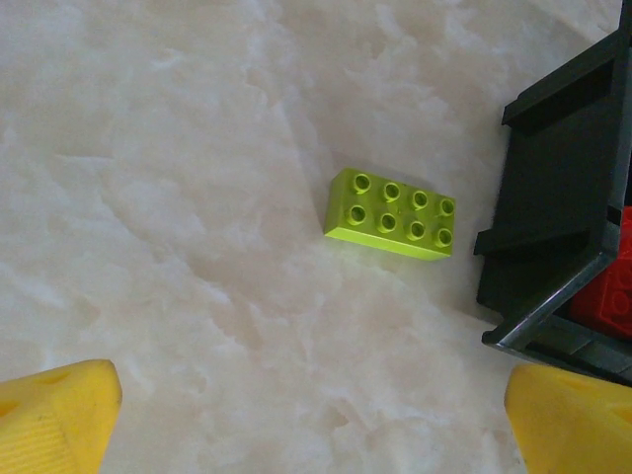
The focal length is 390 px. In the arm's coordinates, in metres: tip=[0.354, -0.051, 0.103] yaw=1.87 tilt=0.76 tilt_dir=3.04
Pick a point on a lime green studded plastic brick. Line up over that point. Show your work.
Lime green studded plastic brick: pixel (378, 212)
Spot straight below the gripper: (244, 357)
Gap right in the picture ≈ 0.059 m
Gap up in the picture ≈ 0.069 m
Picture right, in the arm's axes = (cos(yaw), sin(yaw)) = (cos(1.87), sin(1.87)) = (-0.295, 0.956)
Picture up, in the arm's axes = (-sin(yaw), cos(yaw)) = (-0.956, -0.295)
Move = gap right · picture right + gap up · picture up = 0.059 · (-0.295, 0.956) + 0.069 · (-0.956, -0.295) = (-0.083, 0.036) m
Goal = tip + move = (0.354, -0.051) + (-0.083, 0.036) = (0.271, -0.015) m
Length of the move = √((-0.083)² + 0.036²) = 0.090 m
Lined up before the move (within 0.02 m)? 0.090 ≥ 0.02, so no
